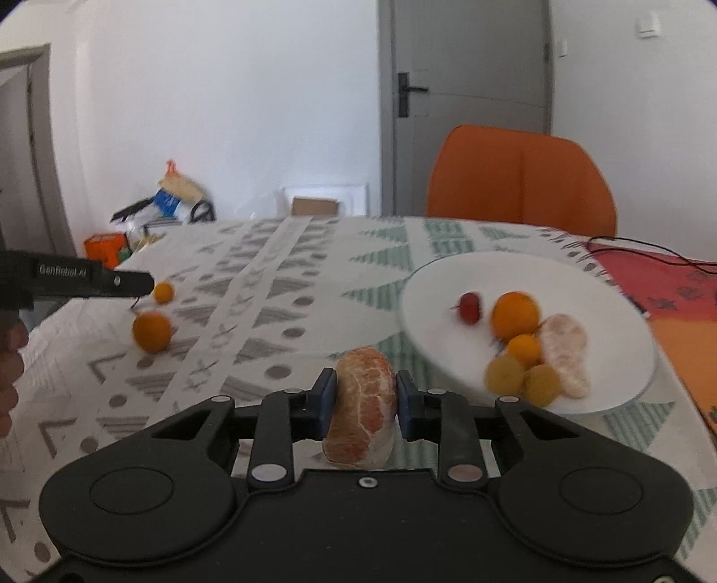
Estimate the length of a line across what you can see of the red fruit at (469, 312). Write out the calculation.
Real span ≈ 2.7 cm
Endpoints: (467, 293), (471, 325)
Apparent span = √((471 - 467)² + (325 - 293)²) = 32 px
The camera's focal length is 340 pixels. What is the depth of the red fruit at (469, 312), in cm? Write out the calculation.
Distance from the camera = focal length · real span / apparent span = 340 · 2.7 / 32 = 28.7 cm
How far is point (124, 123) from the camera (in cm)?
155.1
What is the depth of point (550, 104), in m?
1.33
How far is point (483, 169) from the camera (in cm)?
70.1
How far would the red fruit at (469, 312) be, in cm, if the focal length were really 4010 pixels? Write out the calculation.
Distance from the camera = focal length · real span / apparent span = 4010 · 2.7 / 32 = 338.3 cm
